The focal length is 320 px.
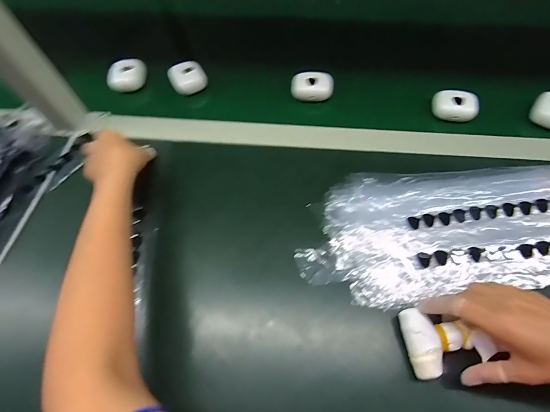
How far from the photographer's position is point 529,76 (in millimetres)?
669

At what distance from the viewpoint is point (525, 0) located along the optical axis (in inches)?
23.31

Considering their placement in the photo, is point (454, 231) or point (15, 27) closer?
point (454, 231)

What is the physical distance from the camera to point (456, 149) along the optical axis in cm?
41.6

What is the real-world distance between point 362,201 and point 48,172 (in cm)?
42.9

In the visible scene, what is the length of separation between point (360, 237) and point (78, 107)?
0.441 metres

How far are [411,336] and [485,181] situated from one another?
0.228 meters

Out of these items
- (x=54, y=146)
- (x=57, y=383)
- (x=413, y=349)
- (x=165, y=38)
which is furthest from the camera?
(x=165, y=38)

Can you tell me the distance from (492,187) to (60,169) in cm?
57.6

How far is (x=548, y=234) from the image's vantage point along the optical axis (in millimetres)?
332

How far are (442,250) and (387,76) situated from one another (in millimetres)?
382

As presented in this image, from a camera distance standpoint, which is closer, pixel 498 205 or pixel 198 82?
pixel 498 205

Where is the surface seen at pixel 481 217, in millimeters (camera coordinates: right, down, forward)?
(248, 13, 356)

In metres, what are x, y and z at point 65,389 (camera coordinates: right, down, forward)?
(-0.132, 0.118, 0.220)

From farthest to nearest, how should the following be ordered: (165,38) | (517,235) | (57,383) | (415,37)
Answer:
1. (165,38)
2. (415,37)
3. (517,235)
4. (57,383)

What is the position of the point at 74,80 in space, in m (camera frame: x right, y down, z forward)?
(-0.320, -0.204, 0.557)

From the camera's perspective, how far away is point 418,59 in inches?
28.39

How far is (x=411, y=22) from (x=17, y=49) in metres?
0.696

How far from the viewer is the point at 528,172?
0.377m

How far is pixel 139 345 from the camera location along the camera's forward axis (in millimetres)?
339

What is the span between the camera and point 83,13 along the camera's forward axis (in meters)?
0.766

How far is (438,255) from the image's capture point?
34.2cm

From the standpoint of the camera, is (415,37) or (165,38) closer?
(415,37)
